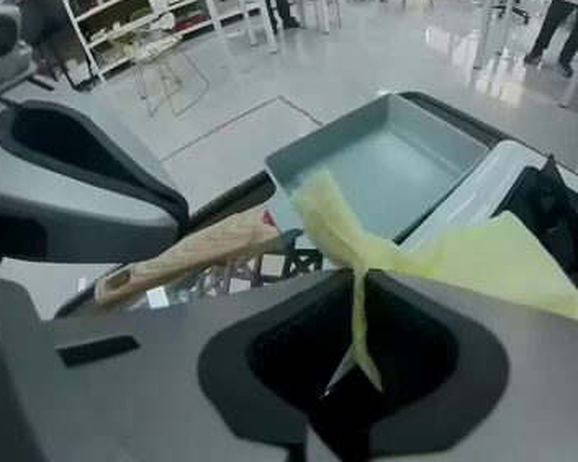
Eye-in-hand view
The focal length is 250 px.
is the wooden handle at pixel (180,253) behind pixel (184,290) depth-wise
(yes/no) no
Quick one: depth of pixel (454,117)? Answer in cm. Around 26.9 cm.
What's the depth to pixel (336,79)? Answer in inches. It's 60.9 in away.
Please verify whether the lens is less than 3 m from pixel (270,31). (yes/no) yes
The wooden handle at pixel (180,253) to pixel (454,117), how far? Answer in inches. About 14.6 in, straight-line.
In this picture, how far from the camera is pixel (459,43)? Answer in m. Roughly 1.442 m from the viewpoint.
